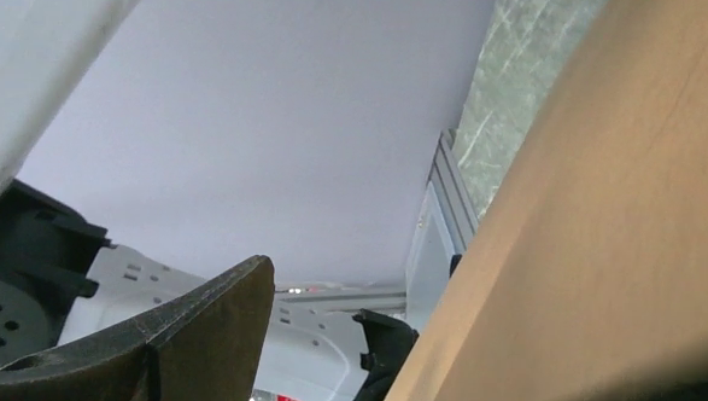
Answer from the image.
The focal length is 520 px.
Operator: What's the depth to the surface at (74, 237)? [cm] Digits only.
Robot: 34.4
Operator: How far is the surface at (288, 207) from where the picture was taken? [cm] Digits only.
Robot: 67.9
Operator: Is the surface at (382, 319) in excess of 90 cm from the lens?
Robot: No
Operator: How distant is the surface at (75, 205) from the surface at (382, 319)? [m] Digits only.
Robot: 0.417
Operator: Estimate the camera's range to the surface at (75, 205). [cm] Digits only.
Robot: 64.1
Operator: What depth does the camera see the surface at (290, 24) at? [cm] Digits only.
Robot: 50.9
